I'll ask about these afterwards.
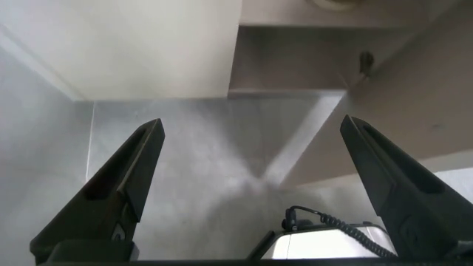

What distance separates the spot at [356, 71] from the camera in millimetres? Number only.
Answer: 696
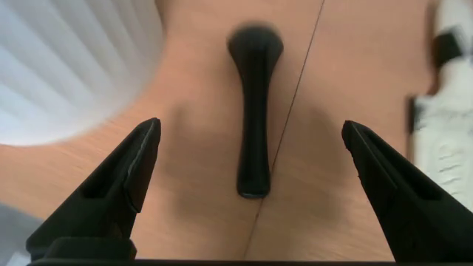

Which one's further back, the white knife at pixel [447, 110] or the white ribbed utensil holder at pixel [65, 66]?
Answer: white knife
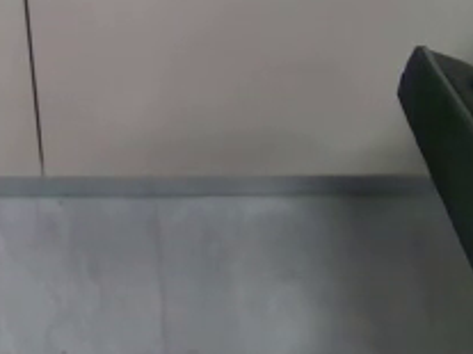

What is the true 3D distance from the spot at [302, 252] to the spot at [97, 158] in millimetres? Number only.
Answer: 254
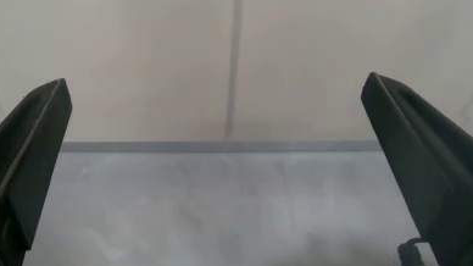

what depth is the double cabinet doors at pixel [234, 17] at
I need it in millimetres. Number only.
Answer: 528
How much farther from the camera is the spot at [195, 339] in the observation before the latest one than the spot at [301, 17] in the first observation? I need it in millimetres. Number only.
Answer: 314
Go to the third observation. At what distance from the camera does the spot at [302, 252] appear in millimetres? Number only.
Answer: 833
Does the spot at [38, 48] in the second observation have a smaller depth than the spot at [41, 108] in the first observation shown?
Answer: Yes.
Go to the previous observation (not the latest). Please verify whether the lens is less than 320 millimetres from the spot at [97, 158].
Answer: No.
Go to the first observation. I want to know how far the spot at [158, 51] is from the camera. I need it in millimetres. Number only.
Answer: 485
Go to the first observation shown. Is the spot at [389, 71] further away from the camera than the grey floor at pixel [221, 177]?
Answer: No.
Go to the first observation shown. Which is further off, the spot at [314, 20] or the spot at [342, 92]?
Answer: spot at [342, 92]
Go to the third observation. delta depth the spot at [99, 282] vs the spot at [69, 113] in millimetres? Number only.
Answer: 121
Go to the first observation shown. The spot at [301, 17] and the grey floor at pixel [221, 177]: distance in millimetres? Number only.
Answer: 496
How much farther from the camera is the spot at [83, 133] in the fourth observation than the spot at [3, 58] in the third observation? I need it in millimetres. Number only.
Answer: 107
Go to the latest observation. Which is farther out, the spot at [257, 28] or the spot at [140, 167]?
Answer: spot at [140, 167]
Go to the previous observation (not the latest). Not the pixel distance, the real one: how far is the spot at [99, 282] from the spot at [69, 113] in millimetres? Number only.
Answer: 204
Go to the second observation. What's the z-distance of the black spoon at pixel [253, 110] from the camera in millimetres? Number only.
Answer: 177
